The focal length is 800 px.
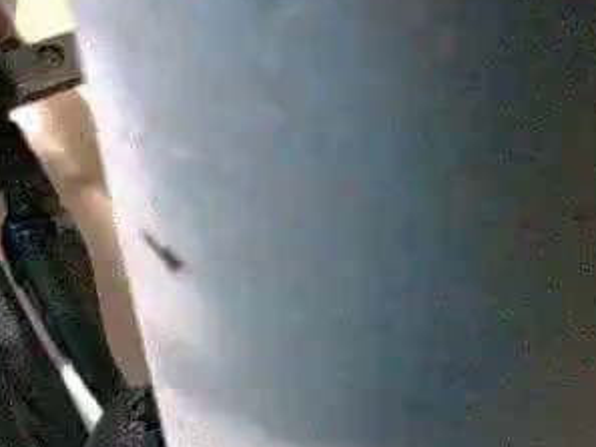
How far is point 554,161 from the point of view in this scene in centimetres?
4.0

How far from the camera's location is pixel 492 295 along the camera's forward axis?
0.146 feet

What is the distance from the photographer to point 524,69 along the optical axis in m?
0.04

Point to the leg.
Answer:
(468,245)

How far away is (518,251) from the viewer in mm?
43

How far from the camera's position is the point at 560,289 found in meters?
0.04

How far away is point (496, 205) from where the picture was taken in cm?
4.2
